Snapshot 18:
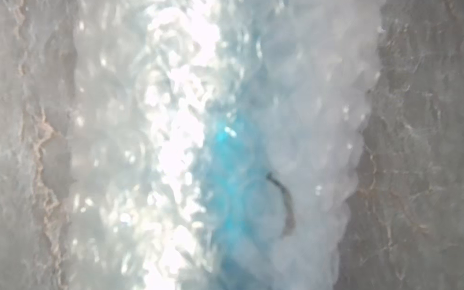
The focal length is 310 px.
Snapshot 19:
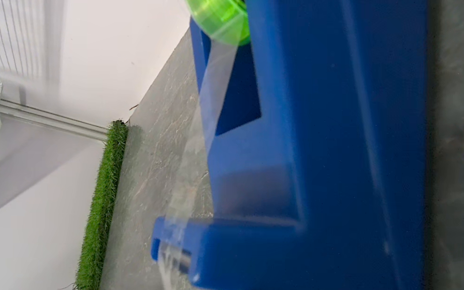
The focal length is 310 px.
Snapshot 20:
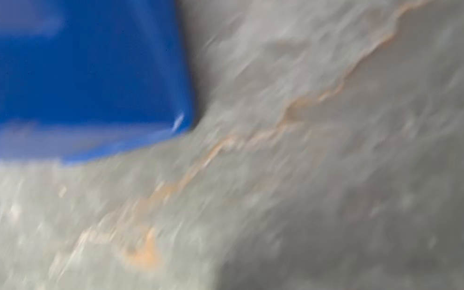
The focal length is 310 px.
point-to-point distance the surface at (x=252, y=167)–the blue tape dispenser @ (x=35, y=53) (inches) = 2
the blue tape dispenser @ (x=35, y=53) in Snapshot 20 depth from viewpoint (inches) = 2
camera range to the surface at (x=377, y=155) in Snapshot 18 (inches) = 6
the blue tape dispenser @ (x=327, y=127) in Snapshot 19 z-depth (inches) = 3
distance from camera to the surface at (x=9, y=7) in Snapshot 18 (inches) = 4
